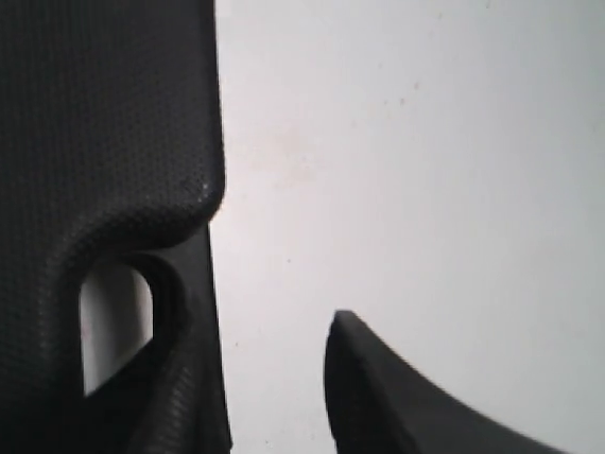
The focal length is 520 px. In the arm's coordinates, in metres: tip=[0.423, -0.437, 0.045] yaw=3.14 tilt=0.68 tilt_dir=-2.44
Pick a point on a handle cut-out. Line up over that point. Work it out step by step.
Handle cut-out: at (111, 324)
Where the gripper would land: (157, 333)
Gap right in the image ~ -0.018 m
Gap up in the image ~ 0.005 m
Image right, in the arm's axes = (cos(yaw), sin(yaw)) = (cos(3.14), sin(3.14)) = (-1.000, 0.002)
Image up, in the arm's axes = (-sin(yaw), cos(yaw)) = (-0.002, -1.000)
Move = gap right * image right + gap up * image up = -0.018 * (-1.000, 0.002) + 0.005 * (-0.002, -1.000) = (0.018, -0.005) m
Target = tip + move = (0.423, -0.437) + (0.018, -0.005) = (0.441, -0.442) m
Length of the move = sqrt(0.018**2 + (-0.005)**2) = 0.019 m
Lined up before moving (within 0.02 m)? 0.019 < 0.02, so yes
